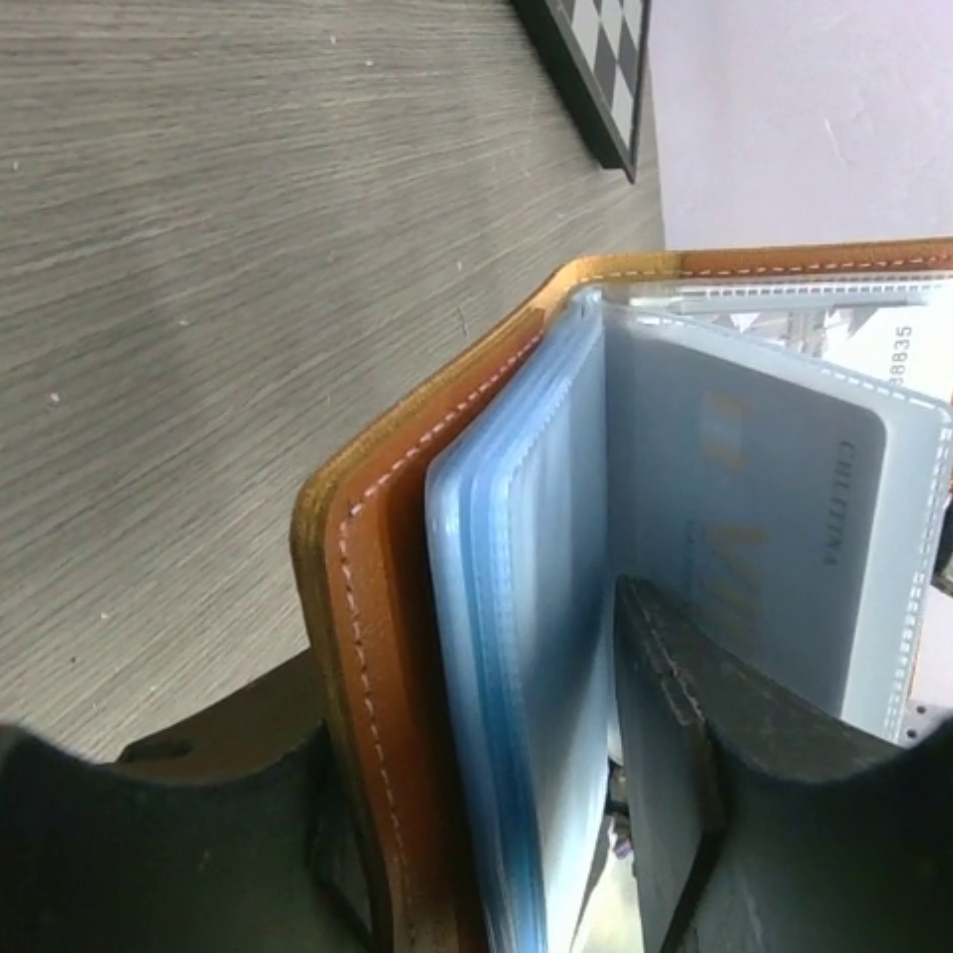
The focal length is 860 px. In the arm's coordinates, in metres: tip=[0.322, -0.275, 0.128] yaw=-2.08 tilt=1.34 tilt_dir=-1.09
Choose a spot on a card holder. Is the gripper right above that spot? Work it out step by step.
Card holder: at (358, 525)
Spot straight below the gripper: (58, 574)
Gap right in the picture ≈ -0.075 m, after correcting for the viewing angle (in raw pixels, the point is right of the landing spot)
Gap up in the picture ≈ 0.007 m
Picture right, in the arm's axes = (cos(yaw), sin(yaw)) = (cos(-2.08), sin(-2.08)) = (-0.487, -0.873)
Picture up, in the arm's axes = (-sin(yaw), cos(yaw)) = (0.873, -0.487)
Move = gap right × picture right + gap up × picture up = -0.075 × (-0.487, -0.873) + 0.007 × (0.873, -0.487) = (0.043, 0.062) m
Goal = tip + move = (0.322, -0.275) + (0.043, 0.062) = (0.365, -0.213) m
Length of the move = √(0.043² + 0.062²) = 0.075 m
Lined up (within 0.02 m)? 0.075 ≥ 0.02, so no
